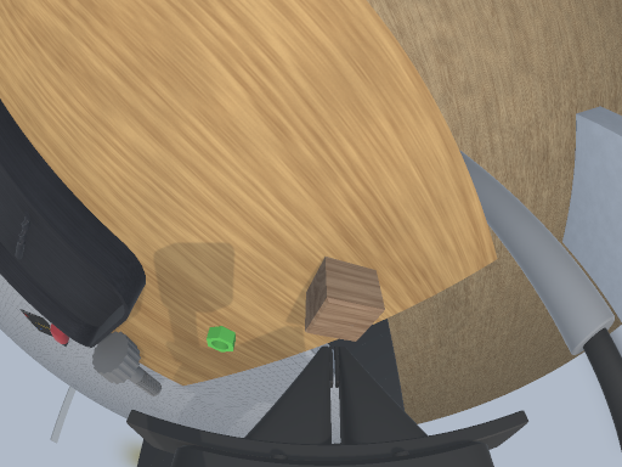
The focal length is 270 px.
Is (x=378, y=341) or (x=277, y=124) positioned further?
(x=378, y=341)

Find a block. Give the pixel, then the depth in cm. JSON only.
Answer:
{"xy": [343, 300], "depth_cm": 11.0}

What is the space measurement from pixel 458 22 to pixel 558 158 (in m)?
0.69

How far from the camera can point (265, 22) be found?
7.0 centimetres

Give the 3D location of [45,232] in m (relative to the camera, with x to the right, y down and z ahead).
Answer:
(-0.190, 0.000, 0.122)

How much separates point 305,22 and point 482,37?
857 mm

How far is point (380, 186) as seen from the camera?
10.8 centimetres

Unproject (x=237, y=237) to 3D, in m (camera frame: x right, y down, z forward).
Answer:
(-0.036, 0.002, 0.125)

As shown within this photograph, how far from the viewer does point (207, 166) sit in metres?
0.10

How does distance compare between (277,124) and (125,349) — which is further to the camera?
(125,349)

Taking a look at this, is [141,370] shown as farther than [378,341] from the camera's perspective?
No

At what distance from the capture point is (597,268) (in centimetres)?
69.8

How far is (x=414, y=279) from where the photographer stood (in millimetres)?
142

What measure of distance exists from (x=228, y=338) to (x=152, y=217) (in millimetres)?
99

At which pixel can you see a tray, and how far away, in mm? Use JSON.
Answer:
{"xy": [49, 258], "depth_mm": 137}

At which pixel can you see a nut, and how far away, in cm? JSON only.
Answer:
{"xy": [222, 336], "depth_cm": 16.7}

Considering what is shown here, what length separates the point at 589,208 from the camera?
69.2cm

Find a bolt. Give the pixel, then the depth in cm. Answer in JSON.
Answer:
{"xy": [123, 363], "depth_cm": 16.8}

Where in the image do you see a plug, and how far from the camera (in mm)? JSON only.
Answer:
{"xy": [58, 336], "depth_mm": 199}

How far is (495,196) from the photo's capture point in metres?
0.46

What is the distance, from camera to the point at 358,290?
0.12 m
